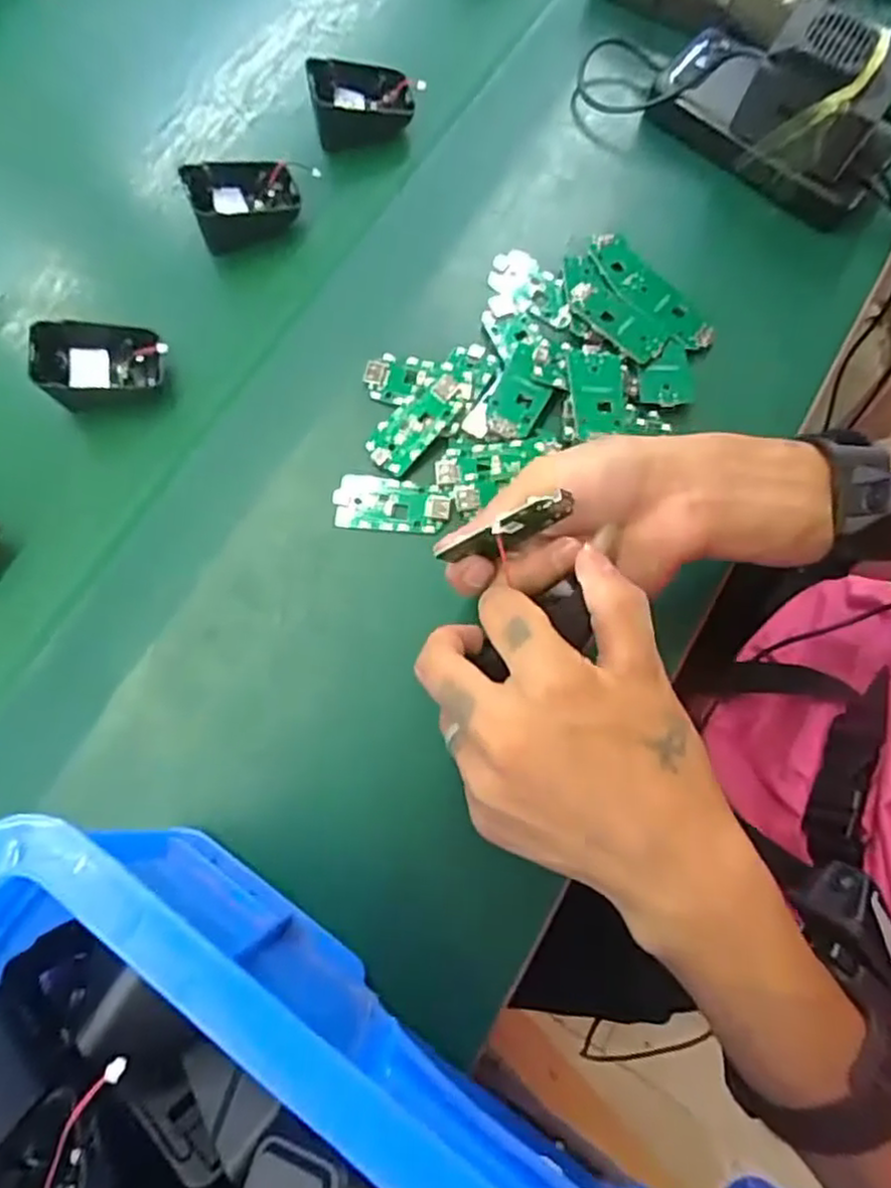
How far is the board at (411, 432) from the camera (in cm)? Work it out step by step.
Edge pixels: (376, 468), (467, 384)
Real size ≈ 7.2 cm
Apparent size = √((467 − 376)² + (468 − 384)²) = 124 px
Focal length ≈ 700 px
Distance from the camera = focal length × real size / apparent size = 700 × 7.2 / 124 = 40.6 cm
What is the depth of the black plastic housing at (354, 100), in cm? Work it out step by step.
Edge pixels: (312, 105), (415, 105)
Real size ≈ 6.9 cm
Apparent size = 415 − 312 = 103 px
Distance from the camera = focal length × real size / apparent size = 700 × 6.9 / 103 = 46.9 cm
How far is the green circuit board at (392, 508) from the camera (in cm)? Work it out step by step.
Edge pixels: (332, 500), (452, 510)
Real size ≈ 6.9 cm
Apparent size = √((452 − 332)² + (510 − 500)²) = 120 px
Distance from the camera = focal length × real size / apparent size = 700 × 6.9 / 120 = 40.2 cm
